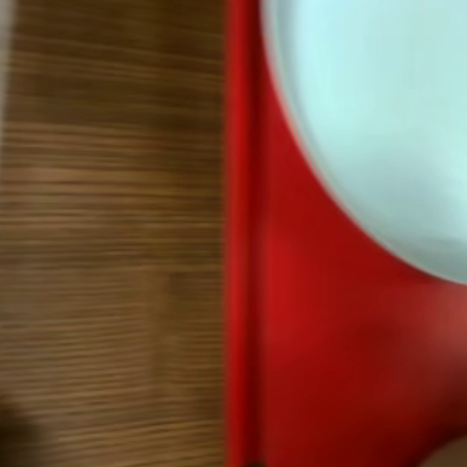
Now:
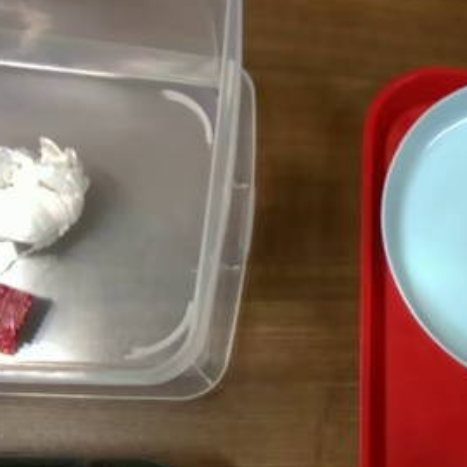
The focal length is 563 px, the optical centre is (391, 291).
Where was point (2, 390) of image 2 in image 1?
out of view
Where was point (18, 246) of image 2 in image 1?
out of view
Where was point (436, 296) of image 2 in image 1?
[342, 139]
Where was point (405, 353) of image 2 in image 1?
[293, 223]
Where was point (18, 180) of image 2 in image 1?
out of view
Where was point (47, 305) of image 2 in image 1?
out of view
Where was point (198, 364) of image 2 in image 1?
out of view
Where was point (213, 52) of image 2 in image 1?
out of view
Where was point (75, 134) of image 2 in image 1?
out of view
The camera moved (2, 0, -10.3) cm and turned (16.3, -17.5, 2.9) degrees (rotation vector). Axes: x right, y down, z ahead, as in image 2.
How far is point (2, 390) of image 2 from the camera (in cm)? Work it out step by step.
In image 1: out of view, so can't triangulate
Depth by eye ≈ 27.0 cm
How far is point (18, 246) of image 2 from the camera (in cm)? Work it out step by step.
In image 1: out of view, so can't triangulate
Depth by eye ≈ 27.3 cm
